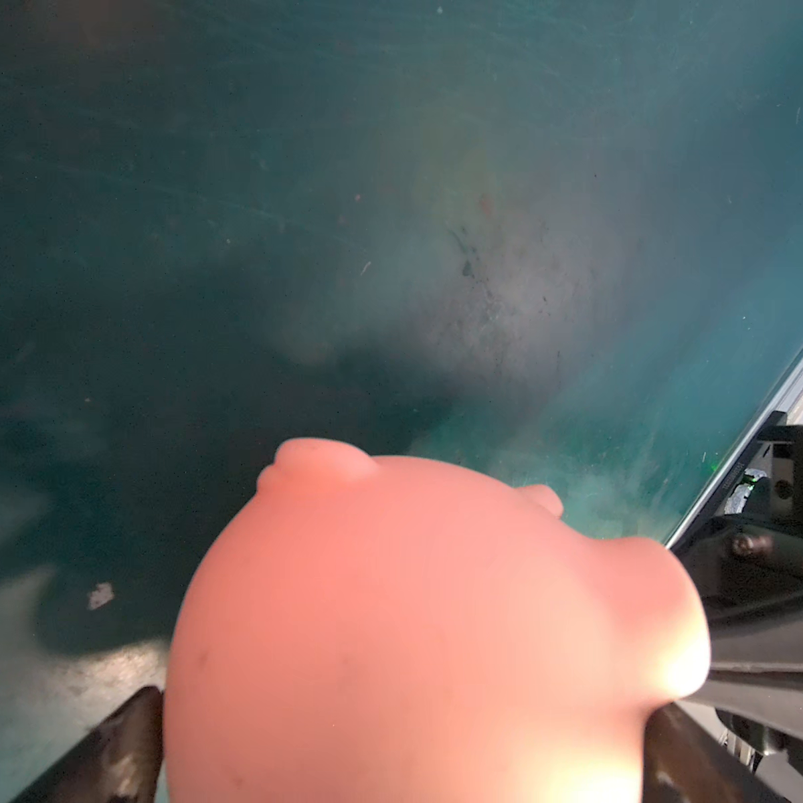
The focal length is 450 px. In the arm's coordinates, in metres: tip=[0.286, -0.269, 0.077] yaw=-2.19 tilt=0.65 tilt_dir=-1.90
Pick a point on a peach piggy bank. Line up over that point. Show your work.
Peach piggy bank: at (420, 648)
Spot straight below the gripper: (394, 671)
Offset right in the picture ~ -0.006 m (measured in the arm's xy plane; from this camera angle, the point appears right of the landing spot)
Offset up in the picture ~ 0.020 m
Picture right, in the arm's axes = (cos(yaw), sin(yaw)) = (cos(-2.19), sin(-2.19)) = (-0.580, -0.814)
Picture up, in the arm's axes = (-sin(yaw), cos(yaw)) = (0.814, -0.580)
Move = offset right * picture right + offset up * picture up = -0.006 * (-0.580, -0.814) + 0.020 * (0.814, -0.580) = (0.020, -0.007) m
New position = tip + move = (0.286, -0.269) + (0.020, -0.007) = (0.306, -0.276) m
Distance to move = sqrt(0.020**2 + (-0.007)**2) = 0.021 m
Lined up to begin with (within 0.02 m)? 0.021 >= 0.02, so no
